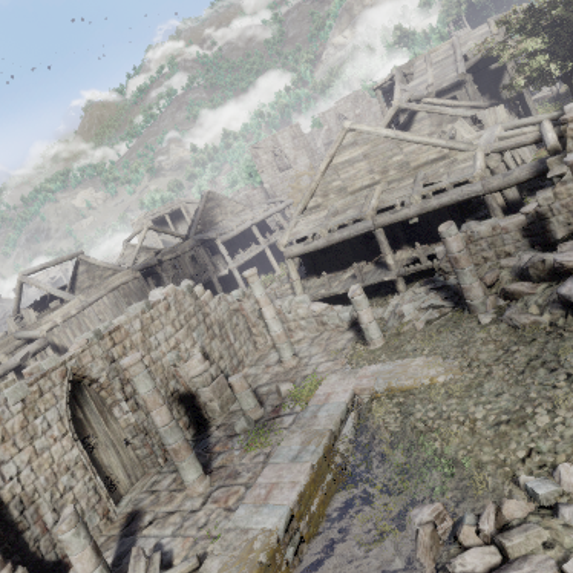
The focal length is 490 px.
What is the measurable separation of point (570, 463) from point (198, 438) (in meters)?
10.6

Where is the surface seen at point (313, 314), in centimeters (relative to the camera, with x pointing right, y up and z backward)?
(96, -113, -2103)

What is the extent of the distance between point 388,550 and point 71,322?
2303cm

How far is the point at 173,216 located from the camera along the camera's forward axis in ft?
207

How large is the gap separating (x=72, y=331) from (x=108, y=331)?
46.1 feet

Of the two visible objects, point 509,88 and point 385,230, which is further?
point 509,88

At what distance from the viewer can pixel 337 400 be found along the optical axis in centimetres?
1439

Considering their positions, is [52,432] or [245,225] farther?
[245,225]

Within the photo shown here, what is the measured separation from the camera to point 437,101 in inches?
1307

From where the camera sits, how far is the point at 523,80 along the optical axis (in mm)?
27085

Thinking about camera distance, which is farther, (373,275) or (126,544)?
(373,275)

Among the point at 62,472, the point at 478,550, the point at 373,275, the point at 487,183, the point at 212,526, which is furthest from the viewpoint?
the point at 373,275

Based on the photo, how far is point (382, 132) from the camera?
21647mm

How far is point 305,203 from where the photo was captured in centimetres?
2446

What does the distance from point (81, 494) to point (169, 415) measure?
326 cm

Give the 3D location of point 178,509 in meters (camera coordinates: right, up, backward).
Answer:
(-2.85, -5.68, -12.68)

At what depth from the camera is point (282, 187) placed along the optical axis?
5548 cm

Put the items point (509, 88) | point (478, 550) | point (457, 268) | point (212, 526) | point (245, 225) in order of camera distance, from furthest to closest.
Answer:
point (245, 225)
point (509, 88)
point (457, 268)
point (212, 526)
point (478, 550)

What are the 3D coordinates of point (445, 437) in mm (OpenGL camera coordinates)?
(3253, -3177, -11397)

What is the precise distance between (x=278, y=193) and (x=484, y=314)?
42928 millimetres

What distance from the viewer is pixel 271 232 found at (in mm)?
45463

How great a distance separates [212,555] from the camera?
33.0ft

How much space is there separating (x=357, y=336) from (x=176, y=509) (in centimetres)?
940
